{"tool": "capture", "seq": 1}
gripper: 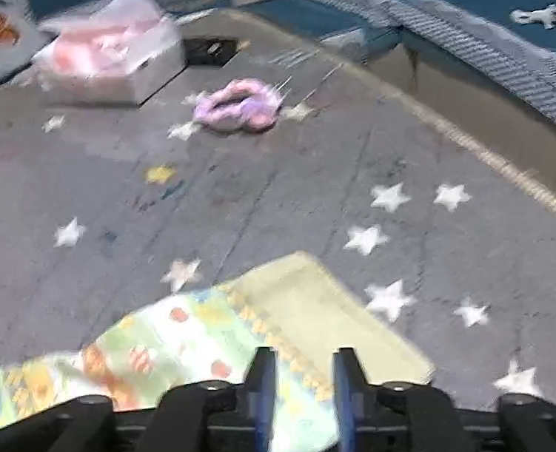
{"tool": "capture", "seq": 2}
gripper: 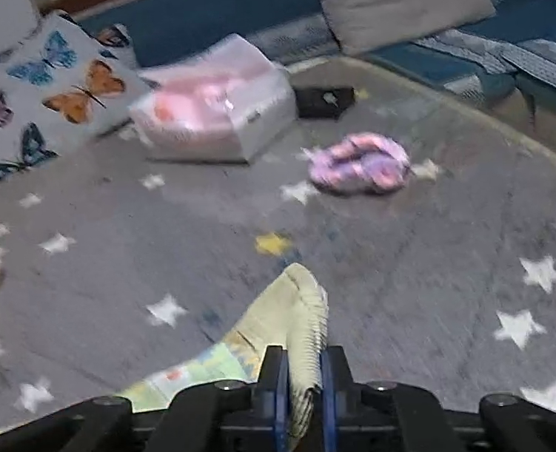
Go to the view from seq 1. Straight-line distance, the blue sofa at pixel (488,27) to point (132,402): 54.2 inches.
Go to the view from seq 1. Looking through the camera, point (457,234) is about 11.2 inches away.
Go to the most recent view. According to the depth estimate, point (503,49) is 56.4 inches from the camera.
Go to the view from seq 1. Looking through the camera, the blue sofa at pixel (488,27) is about 51.0 inches away.
